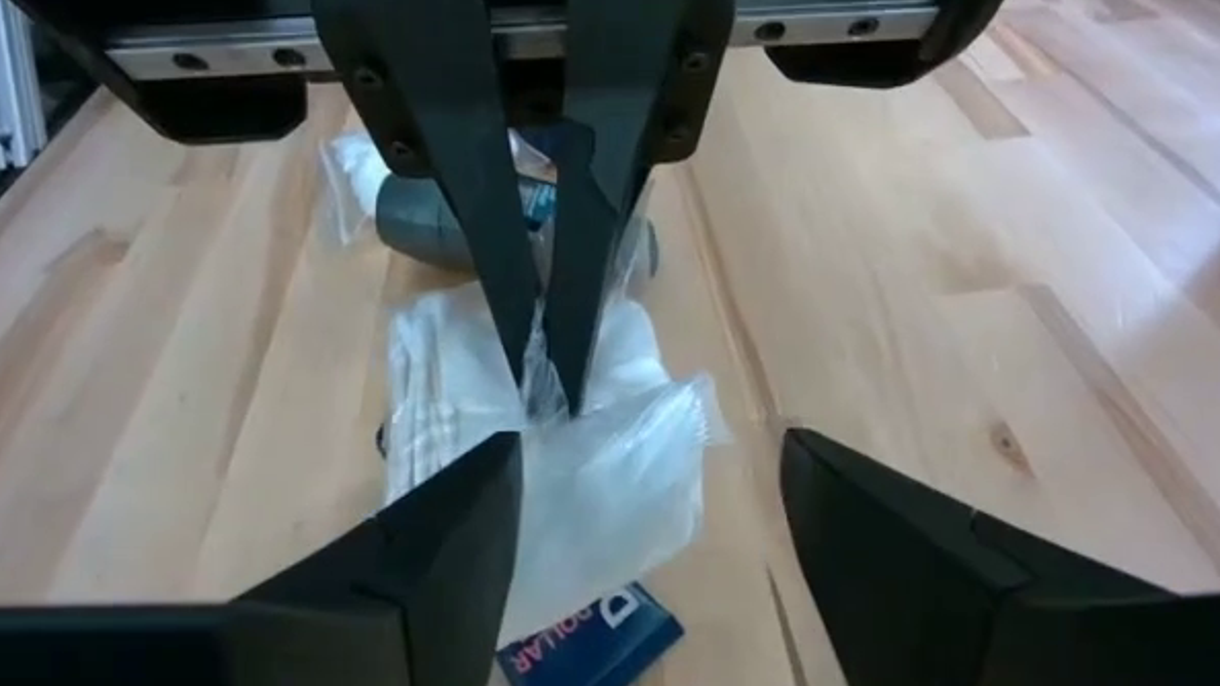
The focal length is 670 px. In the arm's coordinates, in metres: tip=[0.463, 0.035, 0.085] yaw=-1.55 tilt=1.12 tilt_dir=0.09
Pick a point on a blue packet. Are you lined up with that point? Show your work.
Blue packet: pixel (590, 650)
Spot straight below the gripper: (670, 493)
Offset right in the image: about -0.027 m
Offset up in the image: about 0.004 m
Image right, in the arm's axes = (cos(yaw), sin(yaw)) = (cos(-1.55), sin(-1.55)) = (0.021, -1.000)
Image up, in the arm's axes = (-sin(yaw), cos(yaw)) = (1.000, 0.021)
Move = offset right * image right + offset up * image up = -0.027 * (0.021, -1.000) + 0.004 * (1.000, 0.021) = (0.003, 0.027) m
Target = tip + move = (0.463, 0.035) + (0.003, 0.027) = (0.466, 0.062) m
Distance to move = sqrt(0.003^2 + 0.027^2) = 0.027 m
Lined up (within 0.02 m)? 0.027 >= 0.02, so no
